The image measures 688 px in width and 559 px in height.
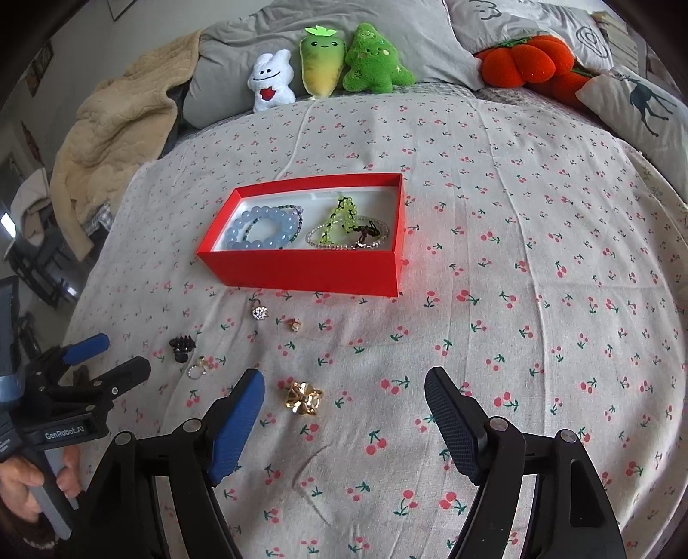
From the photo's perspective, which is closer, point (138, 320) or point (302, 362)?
point (302, 362)

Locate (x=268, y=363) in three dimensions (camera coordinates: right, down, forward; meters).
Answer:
(-0.060, 0.048, 0.199)

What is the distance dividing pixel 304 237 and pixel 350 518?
0.214 metres

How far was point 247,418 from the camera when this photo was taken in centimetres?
8.9

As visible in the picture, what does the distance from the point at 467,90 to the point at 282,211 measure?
68.8cm

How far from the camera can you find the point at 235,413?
80mm

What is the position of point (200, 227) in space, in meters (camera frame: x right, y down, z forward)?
(-0.201, -0.105, 0.319)

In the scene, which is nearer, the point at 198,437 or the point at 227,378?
the point at 198,437

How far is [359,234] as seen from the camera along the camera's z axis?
205 millimetres

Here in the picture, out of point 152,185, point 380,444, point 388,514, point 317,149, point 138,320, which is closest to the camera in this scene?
point 388,514

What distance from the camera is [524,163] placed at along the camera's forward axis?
0.269m

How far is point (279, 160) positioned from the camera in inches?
14.29

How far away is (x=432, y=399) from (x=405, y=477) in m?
0.075

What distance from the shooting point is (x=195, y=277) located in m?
0.264

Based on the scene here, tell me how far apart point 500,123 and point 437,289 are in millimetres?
344

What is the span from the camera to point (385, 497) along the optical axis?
12.7cm

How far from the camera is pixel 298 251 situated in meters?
0.183

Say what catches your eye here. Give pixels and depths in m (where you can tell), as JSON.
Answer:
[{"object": "orange pumpkin cushion", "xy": [525, 62]}, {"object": "clear bead bracelet", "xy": [344, 245]}, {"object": "small gold stud", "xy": [293, 325], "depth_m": 0.211}, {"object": "red box", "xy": [310, 271], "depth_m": 0.205}, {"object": "deer-print pillow", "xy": [637, 108]}, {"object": "black clip", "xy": [182, 346], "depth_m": 0.209}]
